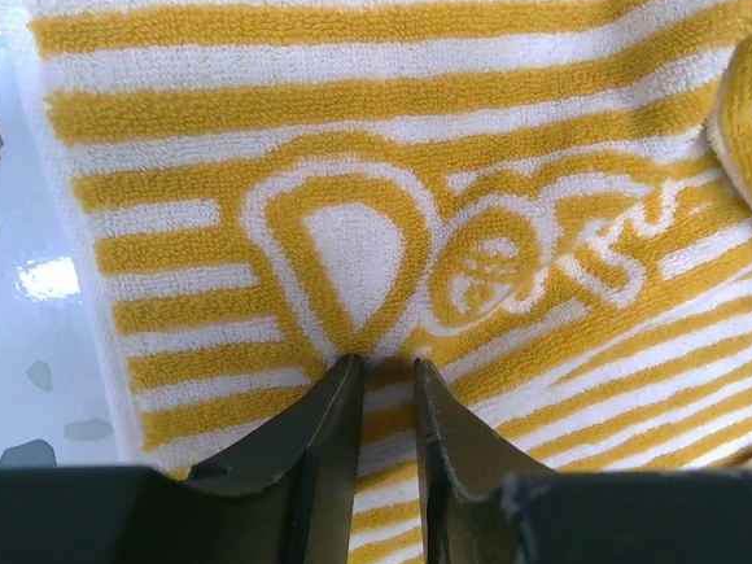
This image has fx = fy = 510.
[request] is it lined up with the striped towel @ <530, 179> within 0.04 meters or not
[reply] No
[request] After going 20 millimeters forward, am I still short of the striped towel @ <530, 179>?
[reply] Yes
